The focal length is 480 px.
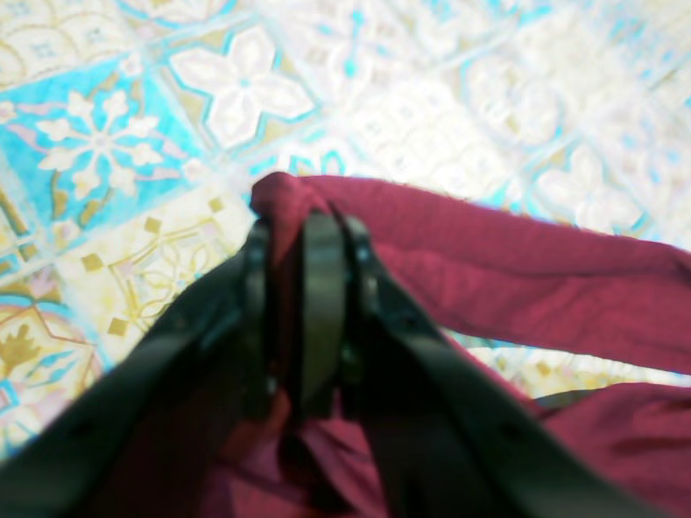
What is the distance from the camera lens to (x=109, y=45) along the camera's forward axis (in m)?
0.254

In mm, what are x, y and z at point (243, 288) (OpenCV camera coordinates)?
(-20, 6, 93)

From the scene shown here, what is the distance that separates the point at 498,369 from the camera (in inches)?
9.92

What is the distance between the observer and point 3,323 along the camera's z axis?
0.606 feet

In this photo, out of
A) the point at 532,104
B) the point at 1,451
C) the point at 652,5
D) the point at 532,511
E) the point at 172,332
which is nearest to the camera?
the point at 532,511

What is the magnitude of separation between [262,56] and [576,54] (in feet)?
0.861

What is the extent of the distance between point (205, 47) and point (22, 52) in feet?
0.312

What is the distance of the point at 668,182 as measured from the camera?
380mm

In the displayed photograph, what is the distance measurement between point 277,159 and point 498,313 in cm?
14.6

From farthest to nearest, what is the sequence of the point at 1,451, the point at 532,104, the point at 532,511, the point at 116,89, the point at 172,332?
1. the point at 532,104
2. the point at 116,89
3. the point at 1,451
4. the point at 172,332
5. the point at 532,511

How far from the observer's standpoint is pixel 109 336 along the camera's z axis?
0.198 m

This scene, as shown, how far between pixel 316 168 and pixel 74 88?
0.133 metres

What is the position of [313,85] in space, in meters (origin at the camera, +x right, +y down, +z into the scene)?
(-0.021, -0.106, 0.293)

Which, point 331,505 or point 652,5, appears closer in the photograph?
point 331,505

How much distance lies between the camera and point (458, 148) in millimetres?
316

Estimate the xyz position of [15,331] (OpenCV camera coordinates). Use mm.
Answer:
(-137, 30, 185)

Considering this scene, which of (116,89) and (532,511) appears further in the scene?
(116,89)

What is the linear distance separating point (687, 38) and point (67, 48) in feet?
1.722

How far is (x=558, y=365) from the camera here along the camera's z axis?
263 millimetres

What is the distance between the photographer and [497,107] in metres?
0.344

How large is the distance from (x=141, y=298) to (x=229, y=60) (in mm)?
153

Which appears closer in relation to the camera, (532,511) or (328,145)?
(532,511)

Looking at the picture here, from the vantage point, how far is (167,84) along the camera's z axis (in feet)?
0.844
